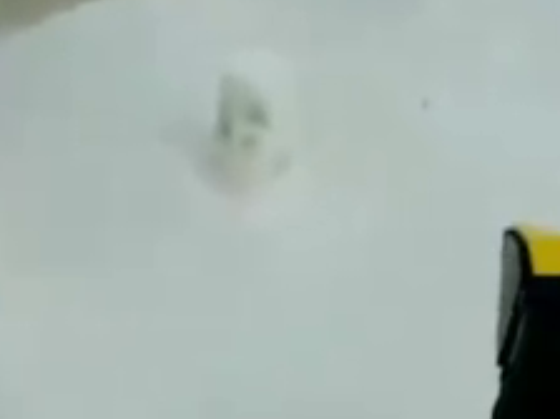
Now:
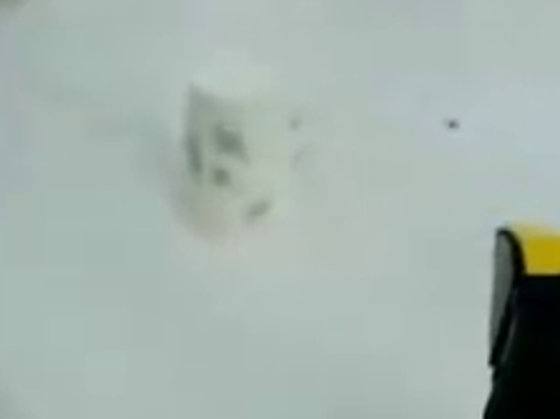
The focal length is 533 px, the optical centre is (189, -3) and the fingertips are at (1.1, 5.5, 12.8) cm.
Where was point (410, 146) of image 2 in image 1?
[395, 149]
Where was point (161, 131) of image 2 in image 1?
[167, 143]
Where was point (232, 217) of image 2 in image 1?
[231, 223]
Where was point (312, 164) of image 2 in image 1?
[304, 169]
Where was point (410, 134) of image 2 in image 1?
[394, 137]
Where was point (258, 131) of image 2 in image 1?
[255, 140]
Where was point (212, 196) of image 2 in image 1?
[213, 204]
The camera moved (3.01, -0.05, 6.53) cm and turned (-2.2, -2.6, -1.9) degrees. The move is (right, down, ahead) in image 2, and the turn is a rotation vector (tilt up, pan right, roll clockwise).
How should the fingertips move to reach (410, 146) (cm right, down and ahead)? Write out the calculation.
Same point in image 1: (395, 149)
Lens distortion: too large to triangulate
Depth by eye: about 30.6 cm
Right of the camera: about 13.9 cm
Down from the camera: about 9.4 cm
Offset = (right, down, depth) - fingertips = (13.9, 9.4, 30.6) - (1.1, 5.5, 12.8) = (12.8, 3.9, 17.8) cm
Between the fingers? no
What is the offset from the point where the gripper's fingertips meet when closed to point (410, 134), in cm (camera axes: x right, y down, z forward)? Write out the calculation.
Same point in image 1: (394, 137)
Lens distortion: too large to triangulate
Depth by eye: about 32.0 cm
Right of the camera: about 14.5 cm
Down from the camera: about 9.0 cm
Offset = (right, down, depth) - fingertips = (14.5, 9.0, 32.0) - (1.1, 5.5, 12.8) = (13.4, 3.5, 19.2) cm
Between the fingers? no
